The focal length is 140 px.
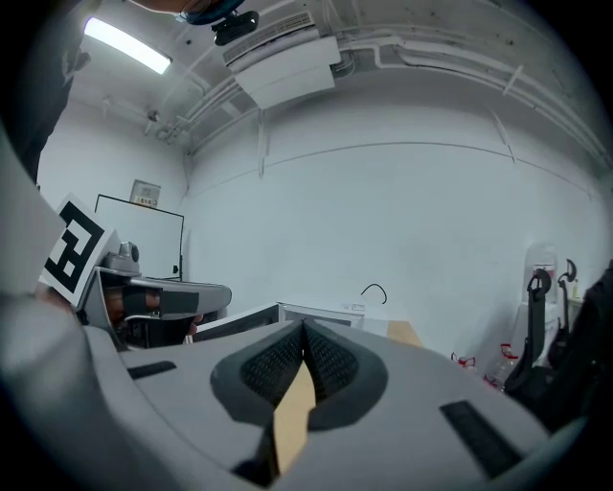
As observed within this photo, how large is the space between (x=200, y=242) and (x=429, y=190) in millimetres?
2457

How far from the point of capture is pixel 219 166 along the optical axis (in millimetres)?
1658

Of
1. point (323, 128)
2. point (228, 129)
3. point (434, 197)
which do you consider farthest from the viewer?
point (228, 129)

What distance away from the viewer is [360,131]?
1.01 m

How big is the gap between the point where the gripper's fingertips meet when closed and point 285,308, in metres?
0.48

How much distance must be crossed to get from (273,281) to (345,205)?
85.0cm

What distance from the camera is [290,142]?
1.26 metres

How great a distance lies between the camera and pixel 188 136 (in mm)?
1579

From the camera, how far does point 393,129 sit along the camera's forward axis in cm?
90.5

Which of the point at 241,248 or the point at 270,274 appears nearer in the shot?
the point at 270,274

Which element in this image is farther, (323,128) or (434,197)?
(323,128)

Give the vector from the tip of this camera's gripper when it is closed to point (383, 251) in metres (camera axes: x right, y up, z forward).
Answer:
(0.538, 0.015, 0.808)

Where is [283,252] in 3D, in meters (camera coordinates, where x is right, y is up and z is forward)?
(-0.180, -0.055, 1.189)

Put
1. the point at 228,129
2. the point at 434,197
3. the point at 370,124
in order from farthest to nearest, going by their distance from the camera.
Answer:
1. the point at 228,129
2. the point at 370,124
3. the point at 434,197

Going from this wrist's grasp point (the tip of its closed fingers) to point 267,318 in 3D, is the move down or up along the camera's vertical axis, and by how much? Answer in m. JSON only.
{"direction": "down", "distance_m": 0.214}

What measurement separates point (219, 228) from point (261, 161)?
87.9cm

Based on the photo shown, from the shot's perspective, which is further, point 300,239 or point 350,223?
point 300,239

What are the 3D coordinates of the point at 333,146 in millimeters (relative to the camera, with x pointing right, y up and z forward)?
(243, 861, 1091)

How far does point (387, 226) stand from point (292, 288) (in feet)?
2.79

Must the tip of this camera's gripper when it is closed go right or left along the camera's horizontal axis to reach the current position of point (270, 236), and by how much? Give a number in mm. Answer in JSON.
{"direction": "left", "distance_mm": 301}

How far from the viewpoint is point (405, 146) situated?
2.860 feet

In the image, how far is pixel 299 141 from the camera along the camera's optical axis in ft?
4.01

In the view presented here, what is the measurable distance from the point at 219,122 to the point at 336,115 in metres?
1.70

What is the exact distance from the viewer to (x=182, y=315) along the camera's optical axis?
3.57 inches

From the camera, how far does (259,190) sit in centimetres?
134.4

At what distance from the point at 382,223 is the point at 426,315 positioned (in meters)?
0.72

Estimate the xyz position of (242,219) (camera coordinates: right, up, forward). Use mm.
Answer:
(-640, 275, 1393)
